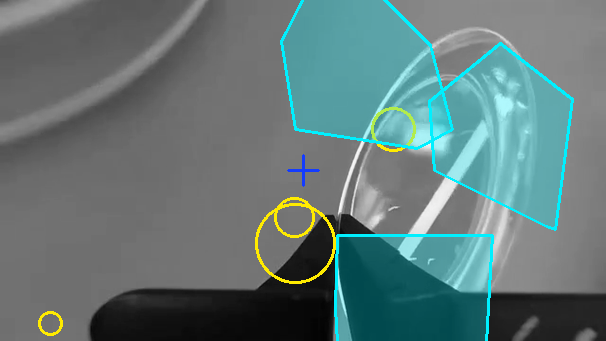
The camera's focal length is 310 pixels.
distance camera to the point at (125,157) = 117 mm
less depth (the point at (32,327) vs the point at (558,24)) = the point at (32,327)
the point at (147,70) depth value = 123 mm
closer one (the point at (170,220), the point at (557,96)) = the point at (170,220)
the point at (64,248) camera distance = 107 mm
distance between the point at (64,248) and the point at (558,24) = 406 mm
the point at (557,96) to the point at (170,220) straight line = 339 mm
